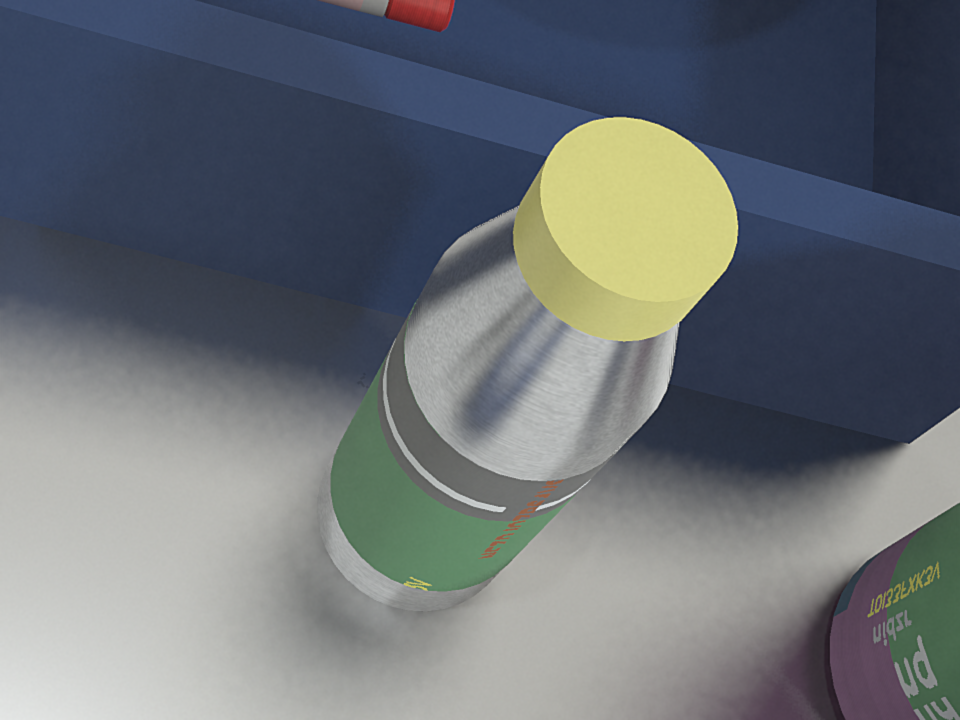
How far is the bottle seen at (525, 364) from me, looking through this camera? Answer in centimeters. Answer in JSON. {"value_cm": 24.1}
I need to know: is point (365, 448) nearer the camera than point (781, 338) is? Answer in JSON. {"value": true}
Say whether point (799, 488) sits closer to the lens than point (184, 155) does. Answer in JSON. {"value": false}
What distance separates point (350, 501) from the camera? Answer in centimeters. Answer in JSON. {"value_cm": 31.1}
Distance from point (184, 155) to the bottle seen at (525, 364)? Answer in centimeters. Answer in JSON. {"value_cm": 10.6}
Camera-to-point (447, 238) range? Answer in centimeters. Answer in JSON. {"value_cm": 32.9}
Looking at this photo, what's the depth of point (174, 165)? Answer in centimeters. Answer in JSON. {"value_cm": 31.8}
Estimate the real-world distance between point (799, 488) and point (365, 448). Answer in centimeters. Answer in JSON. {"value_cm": 12.4}
